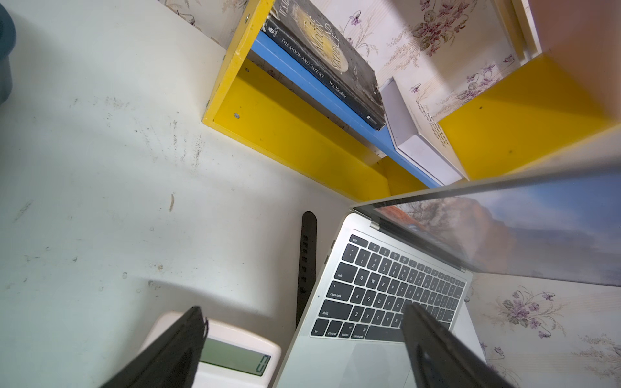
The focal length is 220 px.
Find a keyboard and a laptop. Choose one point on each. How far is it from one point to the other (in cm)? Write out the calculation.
Keyboard: pixel (380, 282), depth ~ 23.7 cm
Laptop: pixel (561, 205), depth ~ 11.6 cm
Gap in the image plane ~ 10.2 cm
Depth gap = 23.7 - 11.6 = 12.1 cm
Straight-line distance = sqrt(gap in the image plane**2 + depth gap**2) = sqrt(10.2**2 + 12.1**2) = 15.8 cm
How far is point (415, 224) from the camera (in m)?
0.201
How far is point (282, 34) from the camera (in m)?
0.249
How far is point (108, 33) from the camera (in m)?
0.289
